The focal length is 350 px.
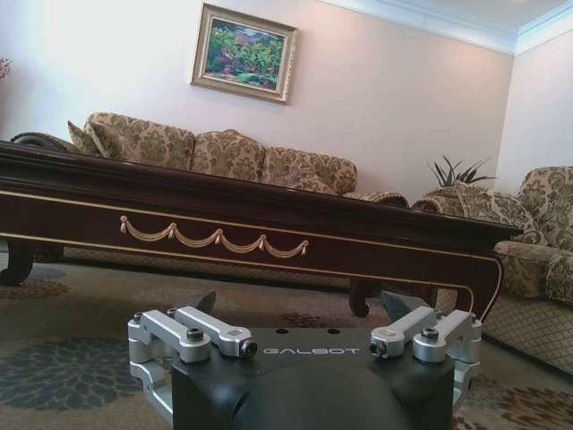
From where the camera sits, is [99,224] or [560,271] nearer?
[99,224]

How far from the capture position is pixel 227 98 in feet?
9.575

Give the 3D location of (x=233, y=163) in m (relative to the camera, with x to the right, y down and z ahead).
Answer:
(-0.366, -0.410, 2.645)

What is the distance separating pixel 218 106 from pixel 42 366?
2435 millimetres

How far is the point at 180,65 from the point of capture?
2.827 m

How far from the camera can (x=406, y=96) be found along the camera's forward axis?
323.0 cm

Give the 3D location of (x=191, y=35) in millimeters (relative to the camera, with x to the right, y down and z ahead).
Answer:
(-738, -1487, 2833)

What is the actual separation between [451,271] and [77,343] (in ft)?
3.573

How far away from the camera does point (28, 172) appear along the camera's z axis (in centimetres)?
76.1

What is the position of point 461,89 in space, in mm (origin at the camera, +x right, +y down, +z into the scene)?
(1732, -1241, 3343)

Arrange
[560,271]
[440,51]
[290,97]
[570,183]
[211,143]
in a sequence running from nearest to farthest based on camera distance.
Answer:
[560,271], [570,183], [211,143], [290,97], [440,51]

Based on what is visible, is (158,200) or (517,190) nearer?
(158,200)

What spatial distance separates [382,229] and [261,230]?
1.075ft

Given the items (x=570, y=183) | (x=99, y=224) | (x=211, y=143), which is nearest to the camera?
(x=99, y=224)

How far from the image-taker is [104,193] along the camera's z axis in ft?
2.618

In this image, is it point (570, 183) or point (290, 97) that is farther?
point (290, 97)

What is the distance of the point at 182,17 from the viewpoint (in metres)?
2.814

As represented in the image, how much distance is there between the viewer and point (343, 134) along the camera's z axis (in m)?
3.120

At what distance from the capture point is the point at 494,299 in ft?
3.421

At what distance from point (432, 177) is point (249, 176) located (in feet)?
5.926

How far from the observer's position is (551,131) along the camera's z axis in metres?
2.949

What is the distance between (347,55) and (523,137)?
1.797 meters

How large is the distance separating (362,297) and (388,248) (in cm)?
84.0
